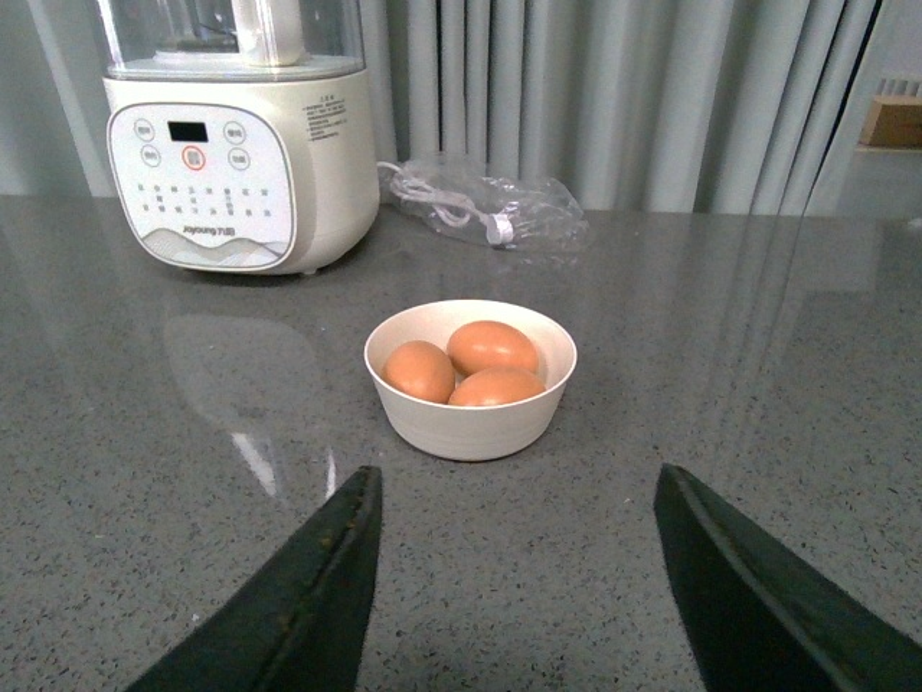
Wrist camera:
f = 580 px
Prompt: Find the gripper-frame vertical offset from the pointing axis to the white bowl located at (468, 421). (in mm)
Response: Move 101mm down.

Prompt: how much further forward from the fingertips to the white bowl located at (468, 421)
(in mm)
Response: 153mm forward.

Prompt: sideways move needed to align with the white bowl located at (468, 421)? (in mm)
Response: It comes to 5mm left.

